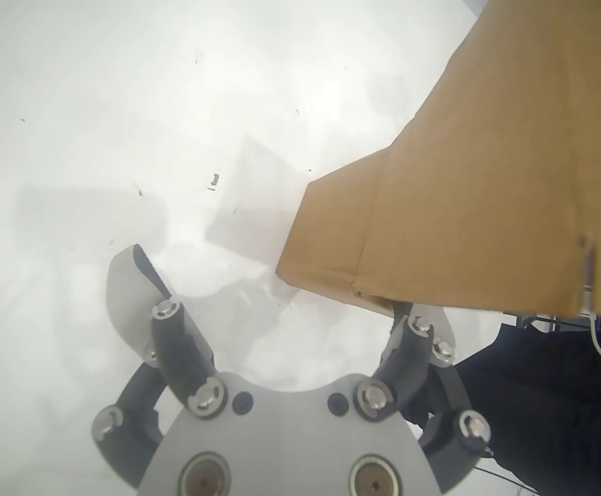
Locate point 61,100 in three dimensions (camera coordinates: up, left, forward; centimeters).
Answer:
(7.9, 12.3, 10.7)

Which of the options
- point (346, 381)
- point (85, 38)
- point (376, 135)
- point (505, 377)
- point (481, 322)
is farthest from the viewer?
point (505, 377)

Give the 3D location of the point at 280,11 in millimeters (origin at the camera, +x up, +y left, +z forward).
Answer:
(192, 10, 170)

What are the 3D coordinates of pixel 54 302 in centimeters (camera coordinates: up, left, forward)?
(-2.8, 12.2, 10.7)

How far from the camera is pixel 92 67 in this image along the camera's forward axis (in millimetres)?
114

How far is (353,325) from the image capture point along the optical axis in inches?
8.19

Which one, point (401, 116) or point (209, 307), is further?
point (401, 116)

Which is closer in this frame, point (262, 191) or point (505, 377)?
point (262, 191)

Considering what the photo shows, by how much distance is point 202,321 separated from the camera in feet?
0.468

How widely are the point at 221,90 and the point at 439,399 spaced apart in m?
0.201

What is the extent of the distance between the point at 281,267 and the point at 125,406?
0.111 m

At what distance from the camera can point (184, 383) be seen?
6.4 centimetres

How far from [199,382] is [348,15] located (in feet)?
1.029

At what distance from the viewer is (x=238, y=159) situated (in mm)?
155

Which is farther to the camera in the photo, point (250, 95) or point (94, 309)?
point (250, 95)

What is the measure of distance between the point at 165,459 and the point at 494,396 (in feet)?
2.361

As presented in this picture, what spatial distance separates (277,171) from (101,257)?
12.4cm

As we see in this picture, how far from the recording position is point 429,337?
0.252ft

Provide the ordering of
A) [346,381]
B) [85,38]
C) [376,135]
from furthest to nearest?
[376,135], [85,38], [346,381]

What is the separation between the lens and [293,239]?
164mm

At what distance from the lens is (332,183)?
0.147 meters

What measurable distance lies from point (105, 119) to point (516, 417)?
0.787 m

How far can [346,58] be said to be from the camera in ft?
0.669
